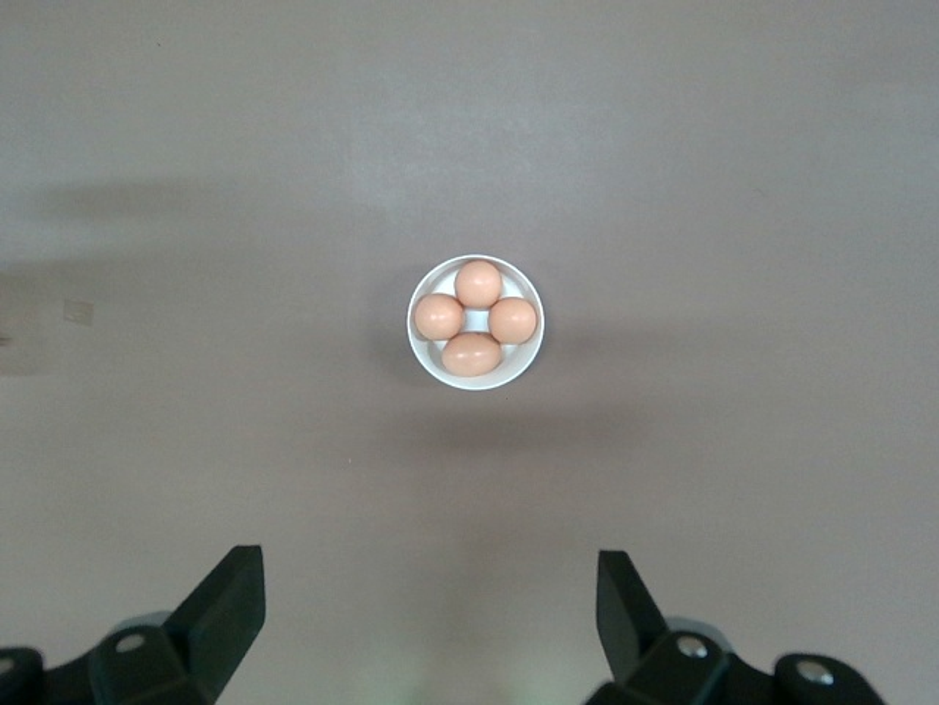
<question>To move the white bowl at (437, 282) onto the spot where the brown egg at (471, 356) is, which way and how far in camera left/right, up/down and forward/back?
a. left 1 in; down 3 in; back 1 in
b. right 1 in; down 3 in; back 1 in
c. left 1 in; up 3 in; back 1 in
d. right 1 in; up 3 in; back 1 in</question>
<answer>b</answer>
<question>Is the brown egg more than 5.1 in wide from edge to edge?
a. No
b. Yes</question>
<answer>a</answer>
